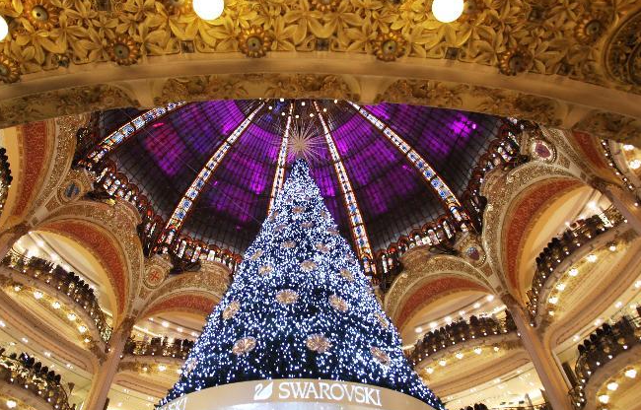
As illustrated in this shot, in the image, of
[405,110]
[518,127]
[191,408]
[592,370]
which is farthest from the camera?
[405,110]

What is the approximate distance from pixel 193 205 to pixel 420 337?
480 inches

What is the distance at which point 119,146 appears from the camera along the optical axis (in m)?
18.6

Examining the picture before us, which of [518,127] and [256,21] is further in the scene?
[518,127]

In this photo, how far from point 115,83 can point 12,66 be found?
0.99 meters

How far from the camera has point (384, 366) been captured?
749 centimetres

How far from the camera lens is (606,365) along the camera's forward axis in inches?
536

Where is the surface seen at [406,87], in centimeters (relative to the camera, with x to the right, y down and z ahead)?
(96, -132, 506)

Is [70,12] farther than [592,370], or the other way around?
[592,370]

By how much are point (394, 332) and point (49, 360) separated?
14.4 meters

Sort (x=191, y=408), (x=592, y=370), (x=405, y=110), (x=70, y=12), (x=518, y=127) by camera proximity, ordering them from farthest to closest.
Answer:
1. (x=405, y=110)
2. (x=518, y=127)
3. (x=592, y=370)
4. (x=191, y=408)
5. (x=70, y=12)

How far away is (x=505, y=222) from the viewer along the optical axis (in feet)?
59.2

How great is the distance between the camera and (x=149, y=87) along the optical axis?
495 centimetres

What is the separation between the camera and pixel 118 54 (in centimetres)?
456

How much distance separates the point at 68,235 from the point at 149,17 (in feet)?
48.9

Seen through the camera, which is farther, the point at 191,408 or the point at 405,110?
the point at 405,110

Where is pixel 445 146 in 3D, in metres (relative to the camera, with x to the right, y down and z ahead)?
(5.59, -2.66, 20.59)

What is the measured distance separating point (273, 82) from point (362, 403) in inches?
180

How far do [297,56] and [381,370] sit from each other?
5.06 metres

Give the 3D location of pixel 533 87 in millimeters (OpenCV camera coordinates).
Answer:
(2262, -1264, 4901)

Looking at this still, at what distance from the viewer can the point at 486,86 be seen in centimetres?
494

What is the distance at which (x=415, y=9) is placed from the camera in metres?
4.48

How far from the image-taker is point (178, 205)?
20511mm
